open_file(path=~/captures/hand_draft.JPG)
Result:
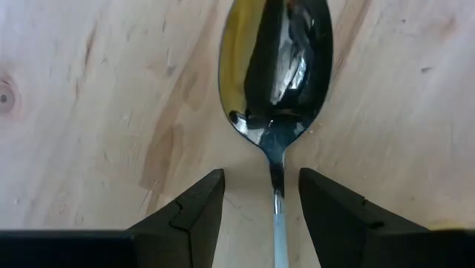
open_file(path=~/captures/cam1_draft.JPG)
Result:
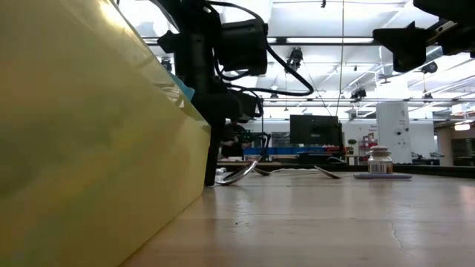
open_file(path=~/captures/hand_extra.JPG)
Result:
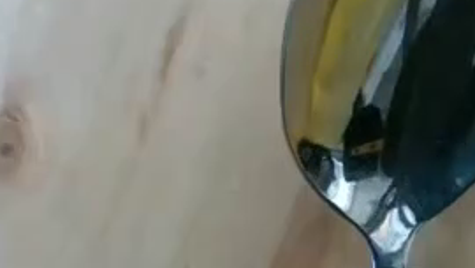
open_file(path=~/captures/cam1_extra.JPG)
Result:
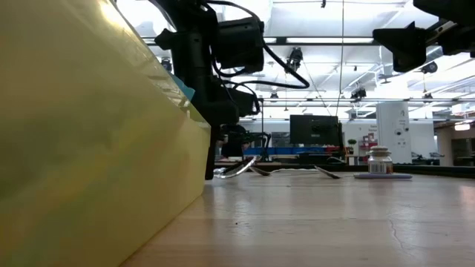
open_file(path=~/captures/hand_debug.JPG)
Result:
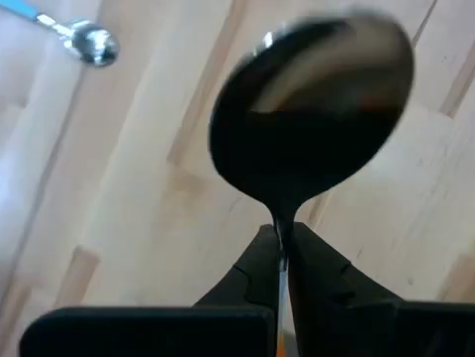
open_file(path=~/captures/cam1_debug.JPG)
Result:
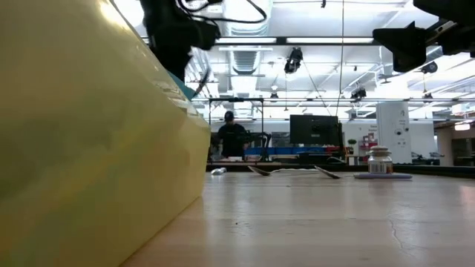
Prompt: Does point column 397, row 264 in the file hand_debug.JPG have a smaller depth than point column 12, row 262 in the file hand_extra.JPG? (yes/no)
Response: No.

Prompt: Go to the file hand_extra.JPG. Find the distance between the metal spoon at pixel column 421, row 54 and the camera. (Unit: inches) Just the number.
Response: 3.6

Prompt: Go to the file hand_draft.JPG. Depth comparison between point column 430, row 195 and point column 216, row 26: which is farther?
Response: point column 430, row 195

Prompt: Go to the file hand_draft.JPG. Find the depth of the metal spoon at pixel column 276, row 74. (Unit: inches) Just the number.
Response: 3.7

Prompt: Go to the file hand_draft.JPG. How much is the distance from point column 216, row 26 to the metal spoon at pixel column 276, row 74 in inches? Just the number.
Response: 1.2

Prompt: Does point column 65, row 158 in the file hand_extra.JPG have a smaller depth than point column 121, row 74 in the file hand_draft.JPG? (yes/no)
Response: No.

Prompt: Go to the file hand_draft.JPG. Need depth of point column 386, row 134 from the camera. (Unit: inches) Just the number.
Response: 4.1

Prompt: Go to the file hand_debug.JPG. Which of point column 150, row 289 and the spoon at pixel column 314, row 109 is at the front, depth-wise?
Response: spoon at pixel column 314, row 109

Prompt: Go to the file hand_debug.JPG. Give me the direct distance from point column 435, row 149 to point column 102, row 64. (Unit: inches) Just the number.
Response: 10.1

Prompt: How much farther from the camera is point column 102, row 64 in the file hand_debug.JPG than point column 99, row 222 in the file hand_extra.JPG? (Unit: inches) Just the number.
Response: 5.2

